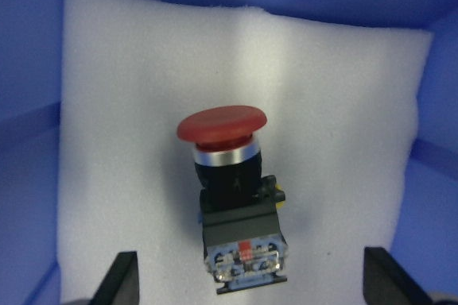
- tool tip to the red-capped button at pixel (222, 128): 6 centimeters
